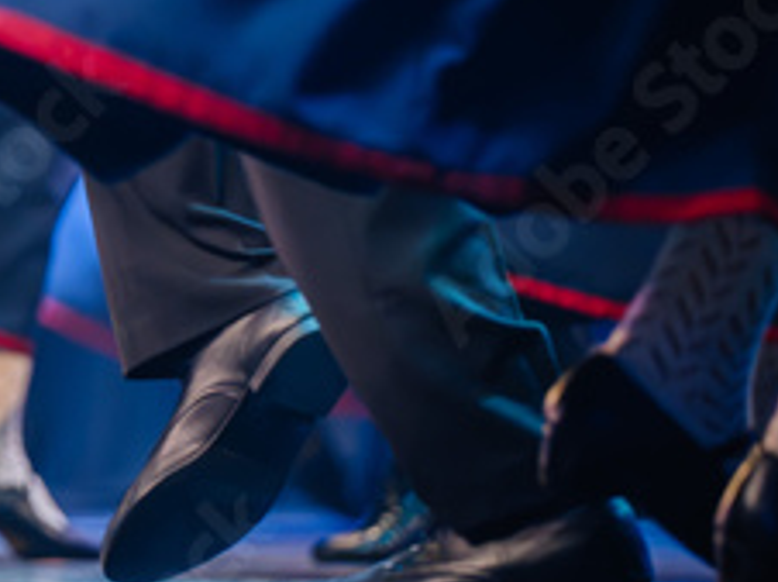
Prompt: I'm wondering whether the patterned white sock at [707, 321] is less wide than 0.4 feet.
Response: yep

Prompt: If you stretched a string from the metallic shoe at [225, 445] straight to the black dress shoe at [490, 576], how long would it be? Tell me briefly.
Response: I get 1 foot.

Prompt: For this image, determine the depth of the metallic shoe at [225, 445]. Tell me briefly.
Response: Close to 8 feet.

